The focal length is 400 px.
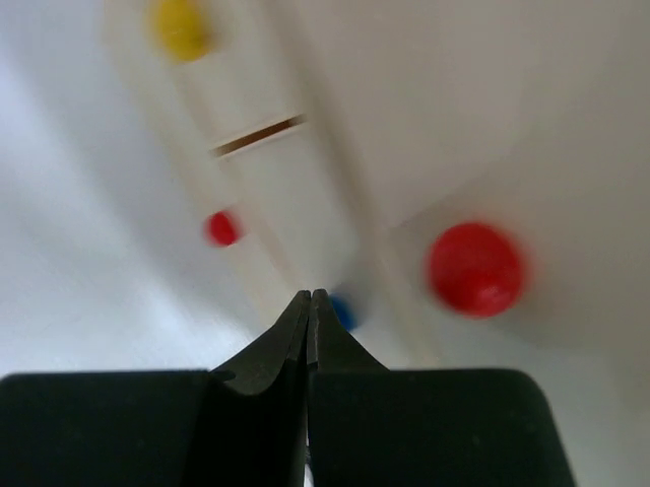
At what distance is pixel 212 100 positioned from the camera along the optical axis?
0.14m

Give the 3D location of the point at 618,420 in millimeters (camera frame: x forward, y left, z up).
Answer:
(78, -57, -34)

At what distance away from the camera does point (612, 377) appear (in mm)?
73

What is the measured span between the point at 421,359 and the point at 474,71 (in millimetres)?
93

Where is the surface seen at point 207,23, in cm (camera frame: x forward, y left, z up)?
(11.5, 3.5, 6.5)

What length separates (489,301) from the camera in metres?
0.07

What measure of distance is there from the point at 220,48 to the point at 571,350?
11.9 cm

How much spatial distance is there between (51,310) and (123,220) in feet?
0.19

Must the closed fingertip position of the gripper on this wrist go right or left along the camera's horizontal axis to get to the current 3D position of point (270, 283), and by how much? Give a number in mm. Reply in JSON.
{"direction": "left", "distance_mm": 26}

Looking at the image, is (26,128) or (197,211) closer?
(26,128)

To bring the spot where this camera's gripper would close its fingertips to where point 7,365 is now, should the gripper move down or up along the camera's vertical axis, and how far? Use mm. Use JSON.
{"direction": "down", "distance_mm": 41}

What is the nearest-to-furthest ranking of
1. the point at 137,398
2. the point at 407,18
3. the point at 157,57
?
1. the point at 137,398
2. the point at 407,18
3. the point at 157,57

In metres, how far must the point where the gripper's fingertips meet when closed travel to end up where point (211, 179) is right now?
0.09

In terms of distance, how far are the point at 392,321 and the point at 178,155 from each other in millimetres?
155

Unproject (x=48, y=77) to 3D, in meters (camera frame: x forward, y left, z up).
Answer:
(0.198, 0.139, 0.084)

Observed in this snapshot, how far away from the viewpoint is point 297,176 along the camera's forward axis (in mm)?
126

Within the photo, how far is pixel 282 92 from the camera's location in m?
0.10

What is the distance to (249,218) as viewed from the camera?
188mm

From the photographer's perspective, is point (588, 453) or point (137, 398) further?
point (588, 453)

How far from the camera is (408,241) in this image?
0.10m

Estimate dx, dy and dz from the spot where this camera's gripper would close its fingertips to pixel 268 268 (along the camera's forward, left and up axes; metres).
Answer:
(0.059, 0.025, 0.008)

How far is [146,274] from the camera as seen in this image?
0.756 feet

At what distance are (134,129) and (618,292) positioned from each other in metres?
0.23

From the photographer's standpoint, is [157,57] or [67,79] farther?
[67,79]

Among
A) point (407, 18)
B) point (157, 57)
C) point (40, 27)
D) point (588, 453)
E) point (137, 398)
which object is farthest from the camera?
point (40, 27)

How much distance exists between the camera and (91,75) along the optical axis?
20.8 centimetres

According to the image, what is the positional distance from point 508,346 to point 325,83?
0.240 feet
